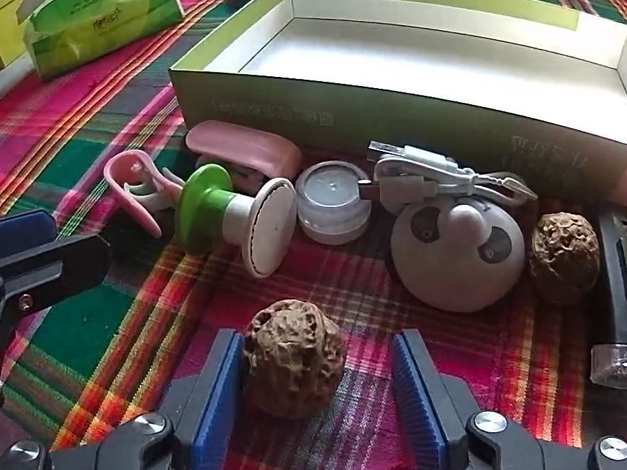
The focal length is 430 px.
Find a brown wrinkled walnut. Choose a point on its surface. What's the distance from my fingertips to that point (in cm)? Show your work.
Where the fingertips would meet: at (318, 352), depth ≈ 12.9 cm
Brown wrinkled walnut: at (294, 357), depth ≈ 10.5 cm
Forward = object depth − fingertip depth = 10.5 − 12.9 = -2.4 cm
Right of the fingertips ≈ -0.6 cm
Down from the fingertips ≈ -0.5 cm
Straight-line distance = √(forward² + right² + down²) = √((-2.4)² + (-0.6)² + (-0.5)²) = 2.5 cm
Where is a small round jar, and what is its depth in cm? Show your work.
Position in the image: (333, 200)
Edge pixels: (332, 160), (335, 245)
Span in the image = √((335 − 332)² + (245 − 160)²) = 85 px
Physical span ≈ 3.2 cm
Distance = focal length × physical span ÷ span in the image = 430 × 3.2 ÷ 85 = 16.2 cm
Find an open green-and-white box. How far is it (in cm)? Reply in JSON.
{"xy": [387, 105], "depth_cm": 16.0}
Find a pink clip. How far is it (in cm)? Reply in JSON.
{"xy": [135, 183], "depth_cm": 17.9}
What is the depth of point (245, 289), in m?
0.149
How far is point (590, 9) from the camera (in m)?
0.314
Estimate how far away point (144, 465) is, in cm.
6.5
